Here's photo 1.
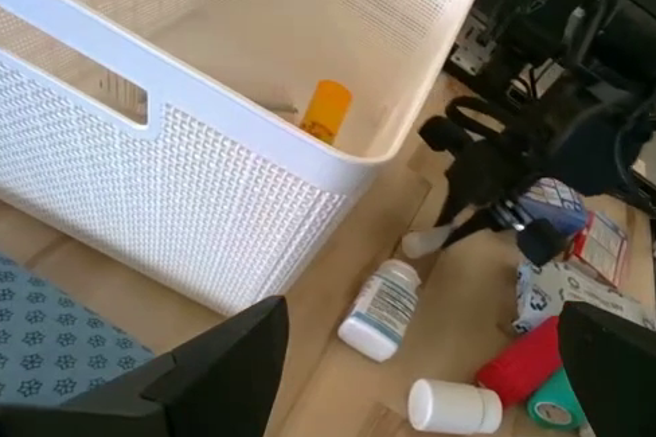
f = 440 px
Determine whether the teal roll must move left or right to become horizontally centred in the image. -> left
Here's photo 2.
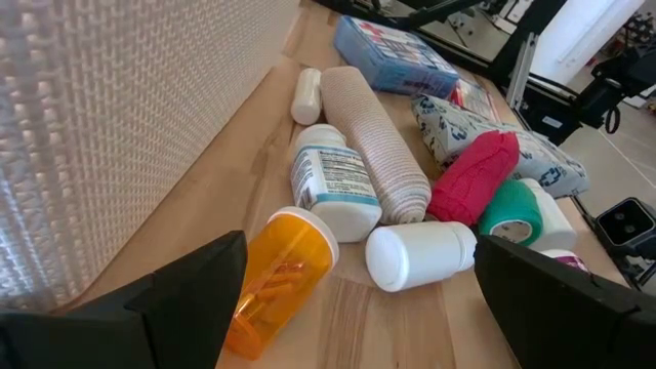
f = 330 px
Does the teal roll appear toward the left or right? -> right
